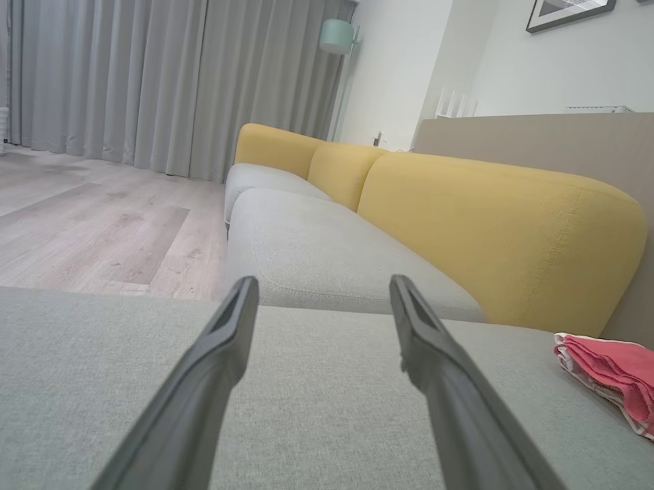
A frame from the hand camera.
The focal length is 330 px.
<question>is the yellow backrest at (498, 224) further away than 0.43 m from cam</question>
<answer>Yes</answer>
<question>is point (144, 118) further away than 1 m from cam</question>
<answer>Yes</answer>
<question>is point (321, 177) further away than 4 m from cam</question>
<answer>No</answer>
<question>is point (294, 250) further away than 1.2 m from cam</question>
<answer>No</answer>
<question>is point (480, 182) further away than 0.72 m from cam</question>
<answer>Yes</answer>
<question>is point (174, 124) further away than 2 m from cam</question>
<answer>Yes</answer>
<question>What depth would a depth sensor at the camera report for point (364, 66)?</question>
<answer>Approx. 2.89 m</answer>
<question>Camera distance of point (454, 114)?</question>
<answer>Approx. 1.88 m</answer>
